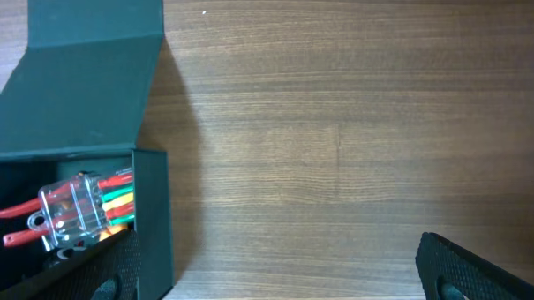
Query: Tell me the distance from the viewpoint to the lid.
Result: 35.1 cm
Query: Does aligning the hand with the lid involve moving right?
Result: no
